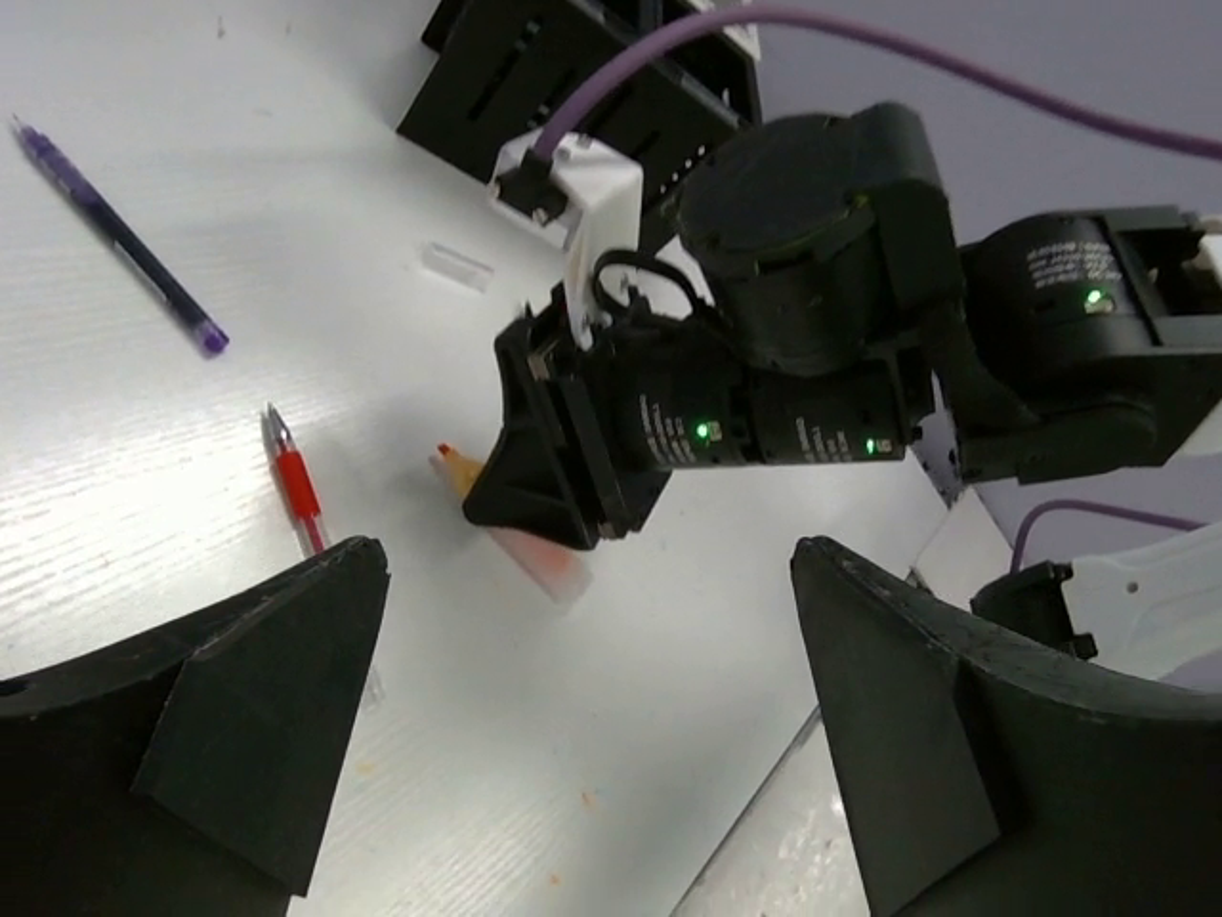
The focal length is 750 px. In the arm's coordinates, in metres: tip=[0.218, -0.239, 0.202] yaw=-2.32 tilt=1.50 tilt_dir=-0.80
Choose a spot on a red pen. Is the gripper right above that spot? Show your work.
Red pen: at (291, 467)
Going straight down, the gripper lands at: (293, 744)
Error right in the picture ≈ -0.029 m
Error up in the picture ≈ 0.106 m
Picture right, in the arm's axes = (cos(yaw), sin(yaw)) = (cos(-2.32), sin(-2.32)) = (-0.681, -0.732)
Picture up, in the arm's axes = (-sin(yaw), cos(yaw)) = (0.732, -0.681)
Move = error right * picture right + error up * picture up = -0.029 * (-0.681, -0.732) + 0.106 * (0.732, -0.681) = (0.097, -0.051) m
Target = tip + move = (0.218, -0.239) + (0.097, -0.051) = (0.315, -0.290) m
Length of the move = sqrt(0.097^2 + (-0.051)^2) = 0.110 m
Lined up (within 0.02 m)? 0.110 >= 0.02, so no
